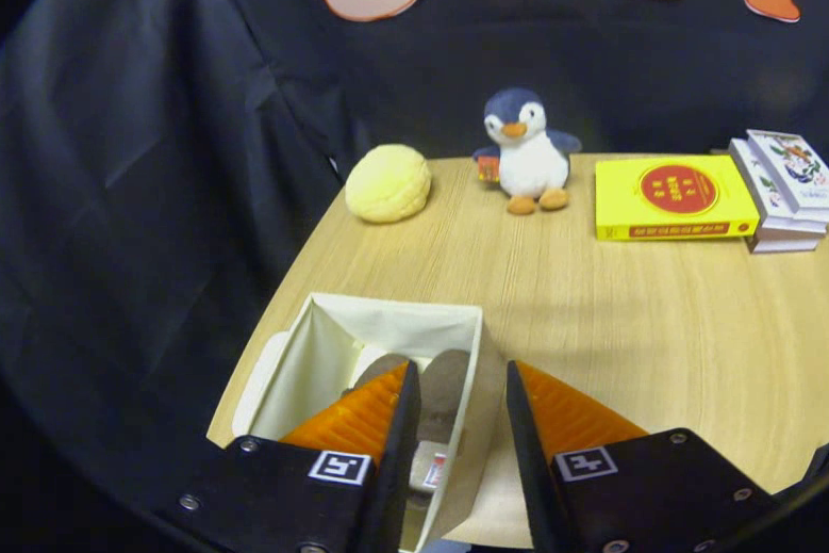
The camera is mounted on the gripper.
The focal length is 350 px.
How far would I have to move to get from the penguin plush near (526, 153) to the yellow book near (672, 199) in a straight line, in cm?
25.0 cm.
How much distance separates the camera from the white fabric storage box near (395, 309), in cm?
31.0 cm.
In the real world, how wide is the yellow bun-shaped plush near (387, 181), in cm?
16.7 cm.
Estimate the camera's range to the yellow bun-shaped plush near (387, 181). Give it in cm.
59.0 cm.
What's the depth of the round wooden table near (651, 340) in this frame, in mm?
371 mm.
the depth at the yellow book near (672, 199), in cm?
46.9 cm.
